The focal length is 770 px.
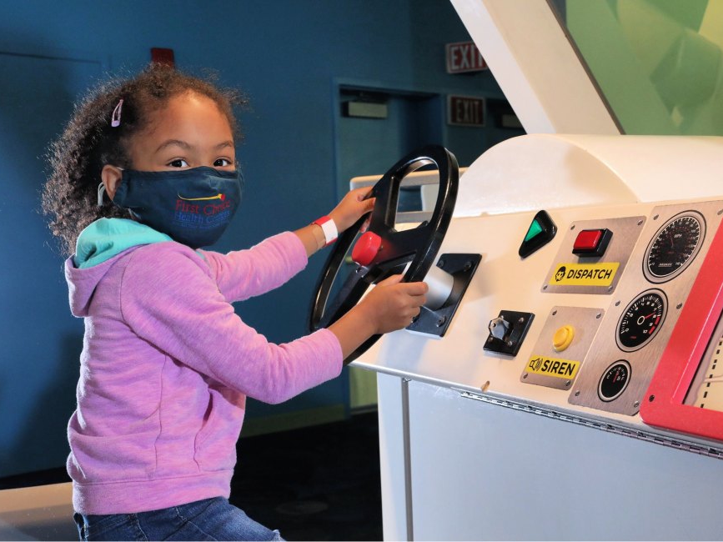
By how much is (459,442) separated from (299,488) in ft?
8.58

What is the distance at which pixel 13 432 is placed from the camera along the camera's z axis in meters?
3.96

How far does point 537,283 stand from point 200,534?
607 millimetres

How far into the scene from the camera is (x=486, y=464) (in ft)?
4.09

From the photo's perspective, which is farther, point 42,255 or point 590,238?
point 42,255

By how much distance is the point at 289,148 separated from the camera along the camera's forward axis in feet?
16.3

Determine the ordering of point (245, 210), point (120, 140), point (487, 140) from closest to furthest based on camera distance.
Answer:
point (120, 140)
point (245, 210)
point (487, 140)

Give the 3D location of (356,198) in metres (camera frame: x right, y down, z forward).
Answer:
(-0.01, -0.14, 1.48)

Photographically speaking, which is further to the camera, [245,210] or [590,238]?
[245,210]

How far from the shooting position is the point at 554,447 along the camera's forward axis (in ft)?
3.60

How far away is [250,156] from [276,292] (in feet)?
2.86

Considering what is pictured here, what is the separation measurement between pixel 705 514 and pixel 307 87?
4487 mm

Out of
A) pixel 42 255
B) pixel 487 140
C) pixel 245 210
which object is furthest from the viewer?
pixel 487 140

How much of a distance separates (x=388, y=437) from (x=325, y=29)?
162 inches

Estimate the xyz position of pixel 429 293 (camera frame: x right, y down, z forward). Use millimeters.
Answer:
(107, 35, 1216)

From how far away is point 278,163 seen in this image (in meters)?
4.92

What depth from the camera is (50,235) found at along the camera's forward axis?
3997mm

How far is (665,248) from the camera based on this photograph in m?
0.93

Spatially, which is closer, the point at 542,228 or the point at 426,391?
the point at 542,228

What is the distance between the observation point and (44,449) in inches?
159

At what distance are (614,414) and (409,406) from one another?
25.2 inches

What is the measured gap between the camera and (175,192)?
3.76ft

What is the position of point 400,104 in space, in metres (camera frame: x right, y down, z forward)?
(0.30, -1.28, 5.88)
